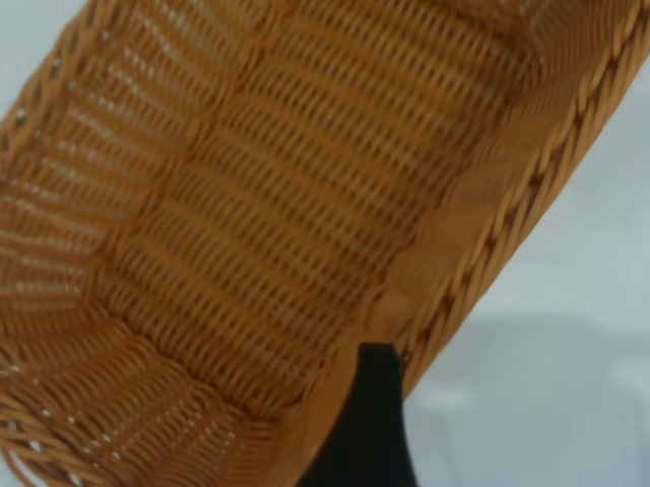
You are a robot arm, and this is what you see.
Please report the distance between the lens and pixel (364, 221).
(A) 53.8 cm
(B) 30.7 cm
(B) 30.7 cm
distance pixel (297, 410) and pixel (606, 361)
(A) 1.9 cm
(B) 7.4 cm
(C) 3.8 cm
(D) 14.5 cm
(D) 14.5 cm
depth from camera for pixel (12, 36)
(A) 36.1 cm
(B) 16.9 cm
(A) 36.1 cm
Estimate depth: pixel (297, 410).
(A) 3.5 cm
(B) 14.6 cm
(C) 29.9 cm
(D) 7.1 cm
(C) 29.9 cm
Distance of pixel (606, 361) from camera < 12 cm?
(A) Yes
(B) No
(B) No
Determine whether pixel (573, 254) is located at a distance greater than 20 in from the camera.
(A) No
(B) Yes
(A) No
